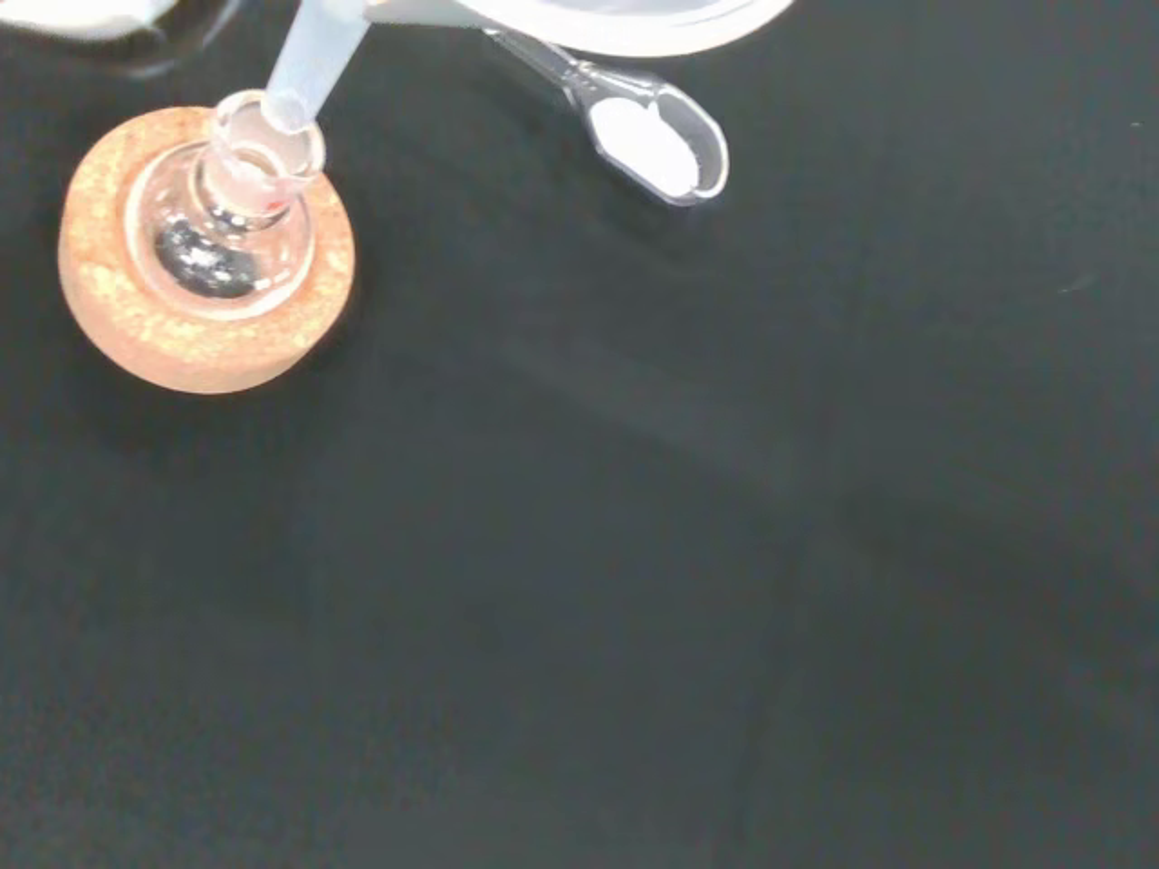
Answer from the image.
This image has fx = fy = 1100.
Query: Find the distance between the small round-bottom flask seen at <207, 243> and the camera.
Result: I'd estimate 11.7 in.
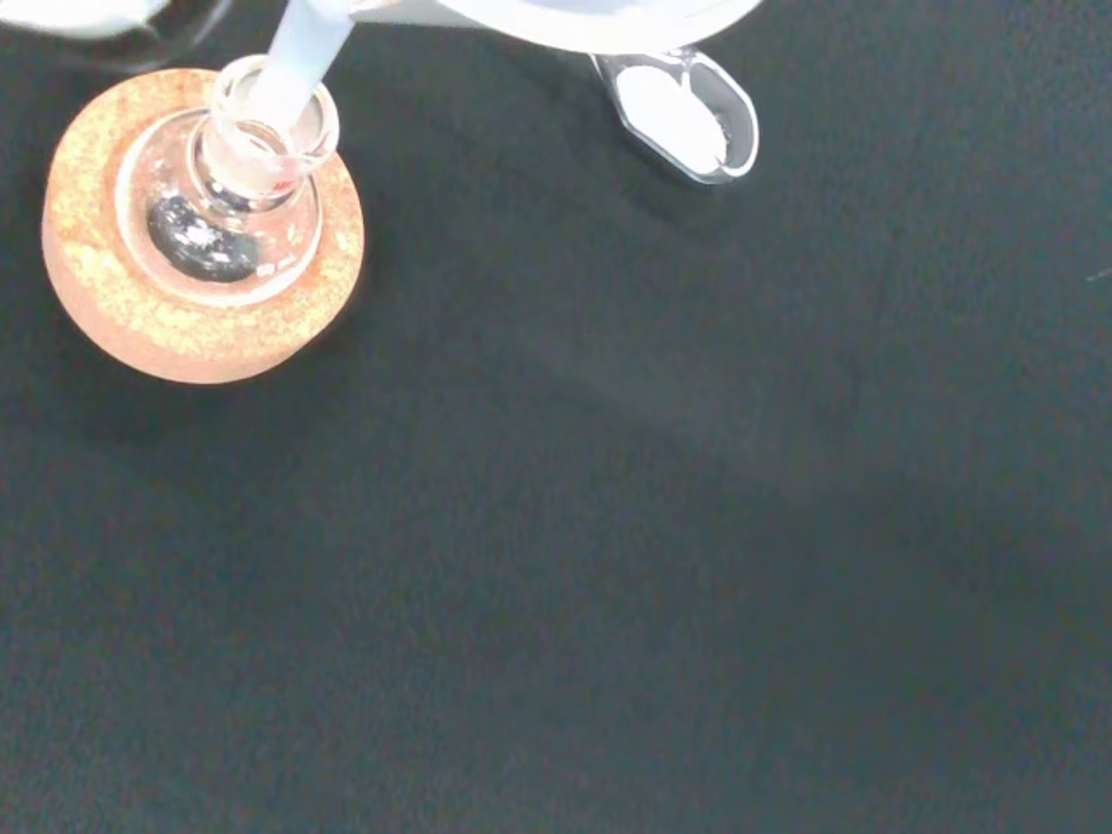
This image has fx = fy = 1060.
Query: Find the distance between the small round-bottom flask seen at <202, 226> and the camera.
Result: I'd estimate 10.2 in.
